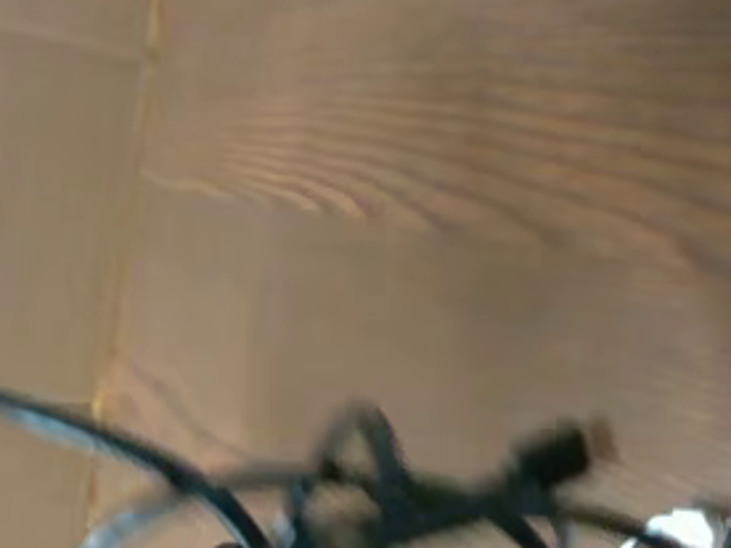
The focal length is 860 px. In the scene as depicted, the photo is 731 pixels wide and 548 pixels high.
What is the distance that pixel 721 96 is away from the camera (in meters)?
0.310

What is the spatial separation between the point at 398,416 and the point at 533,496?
118mm

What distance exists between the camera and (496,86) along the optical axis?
432 mm

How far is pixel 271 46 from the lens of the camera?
68.6 centimetres

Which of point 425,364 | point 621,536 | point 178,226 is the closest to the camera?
point 621,536

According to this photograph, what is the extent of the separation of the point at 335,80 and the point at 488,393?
268 mm

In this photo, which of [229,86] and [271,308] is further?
[229,86]

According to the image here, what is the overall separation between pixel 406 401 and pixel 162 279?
17.50 inches

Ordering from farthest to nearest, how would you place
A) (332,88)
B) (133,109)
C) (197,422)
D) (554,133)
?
(133,109) → (197,422) → (332,88) → (554,133)

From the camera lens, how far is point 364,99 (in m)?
0.549

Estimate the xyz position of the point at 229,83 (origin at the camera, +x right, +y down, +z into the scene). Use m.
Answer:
(-0.114, -0.162, 0.758)

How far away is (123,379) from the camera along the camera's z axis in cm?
93.4

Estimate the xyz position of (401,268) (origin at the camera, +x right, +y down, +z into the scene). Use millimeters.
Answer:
(22, -3, 490)

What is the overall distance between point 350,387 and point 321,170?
153 mm

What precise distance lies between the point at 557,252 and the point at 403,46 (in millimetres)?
194

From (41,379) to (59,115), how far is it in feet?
0.923

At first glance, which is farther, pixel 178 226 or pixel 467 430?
pixel 178 226

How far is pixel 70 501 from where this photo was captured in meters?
0.998

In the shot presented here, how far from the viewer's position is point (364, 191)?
53.6 cm

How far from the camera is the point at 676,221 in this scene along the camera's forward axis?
0.322m

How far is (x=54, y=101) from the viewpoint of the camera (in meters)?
0.928

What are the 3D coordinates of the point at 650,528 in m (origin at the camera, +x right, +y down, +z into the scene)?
(0.109, 0.098, 0.316)

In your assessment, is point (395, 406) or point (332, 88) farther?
point (332, 88)
